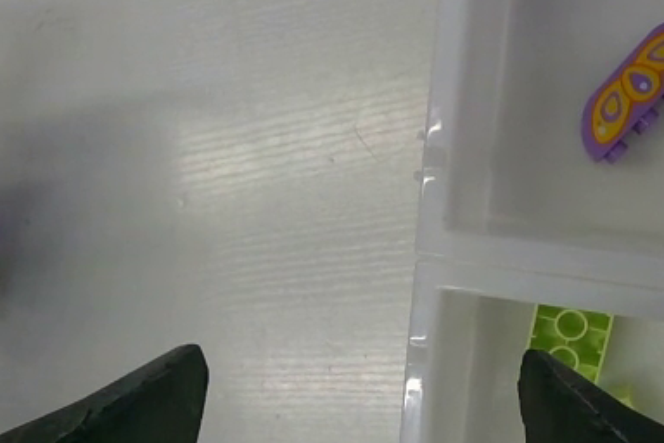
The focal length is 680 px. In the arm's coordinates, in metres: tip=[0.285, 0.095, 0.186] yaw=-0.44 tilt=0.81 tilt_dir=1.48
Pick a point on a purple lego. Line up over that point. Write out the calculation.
Purple lego: pixel (652, 75)
Where the gripper would land: (463, 299)
Offset right in the image ≈ 0.059 m
Offset up in the image ≈ 0.080 m
Image right, in the arm's axes = (cos(yaw), sin(yaw)) = (cos(-0.44), sin(-0.44)) = (0.905, -0.426)
Image up, in the arm's axes = (-sin(yaw), cos(yaw)) = (0.426, 0.905)
Move = offset right × image right + offset up × image up = 0.059 × (0.905, -0.426) + 0.080 × (0.426, 0.905) = (0.087, 0.047) m
Target = tip + move = (0.285, 0.095) + (0.087, 0.047) = (0.372, 0.142) m
Distance to move = √(0.087² + 0.047²) = 0.099 m
Already lined up (within 0.02 m)? 0.099 ≥ 0.02, so no
